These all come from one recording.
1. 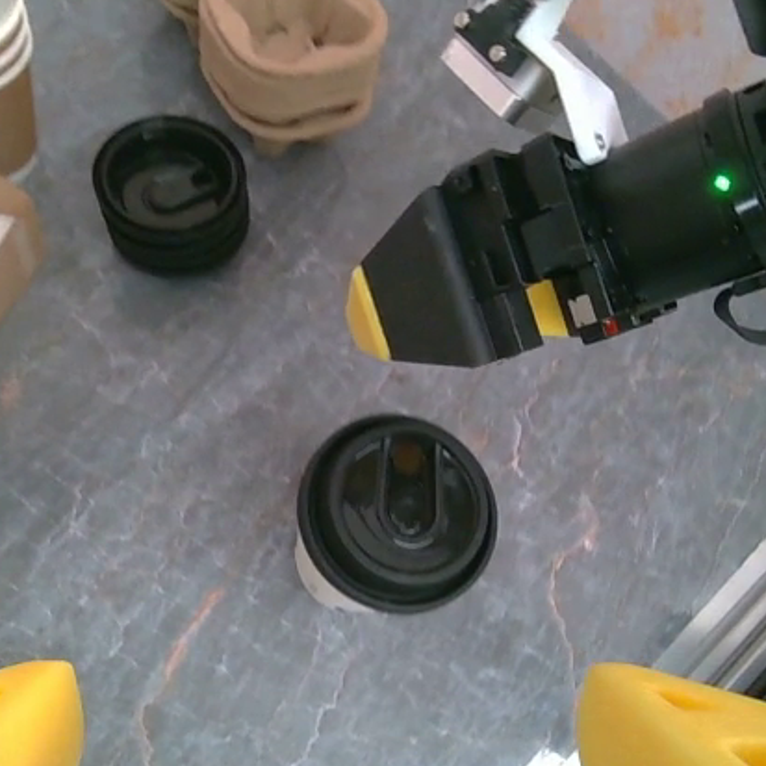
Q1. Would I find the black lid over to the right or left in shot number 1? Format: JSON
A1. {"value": "left"}

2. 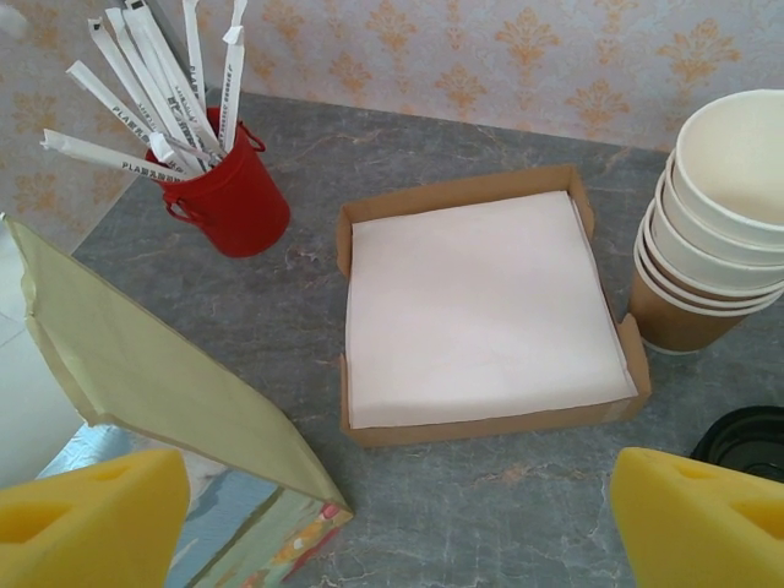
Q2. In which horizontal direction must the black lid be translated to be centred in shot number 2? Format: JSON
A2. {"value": "left"}

